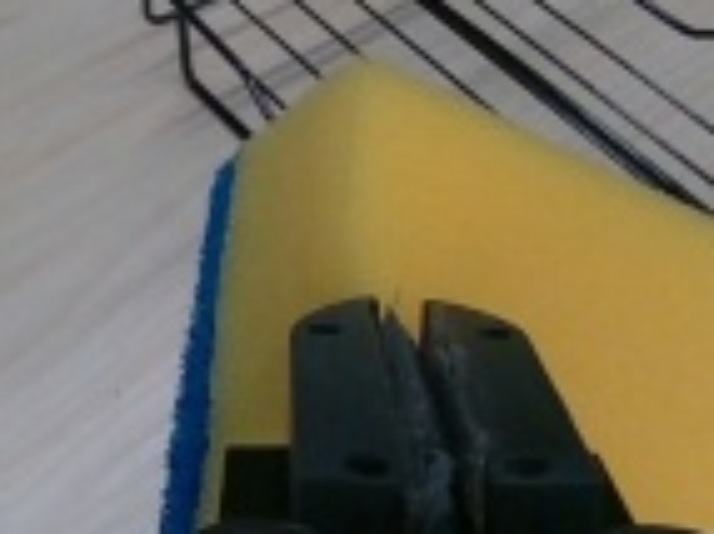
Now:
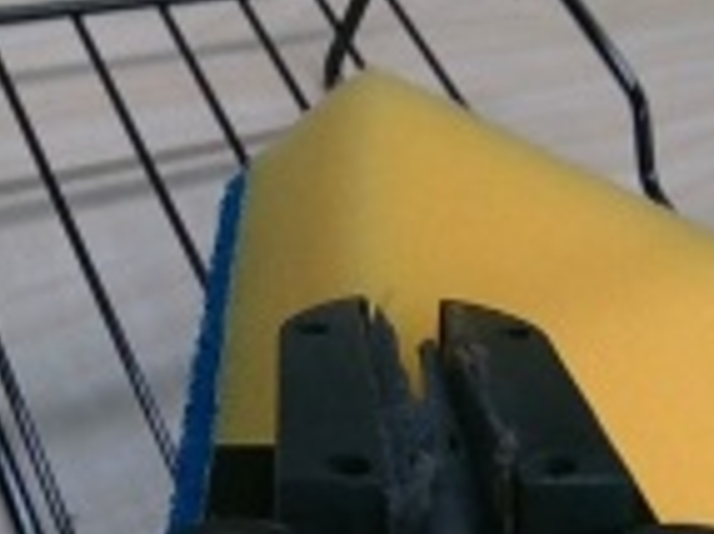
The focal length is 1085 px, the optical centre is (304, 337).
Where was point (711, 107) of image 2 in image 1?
out of view
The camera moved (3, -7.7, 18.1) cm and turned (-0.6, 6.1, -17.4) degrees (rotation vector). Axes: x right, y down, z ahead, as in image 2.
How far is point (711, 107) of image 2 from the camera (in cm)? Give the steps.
Same point in image 1: out of view, so can't triangulate
Depth ≈ 30.1 cm
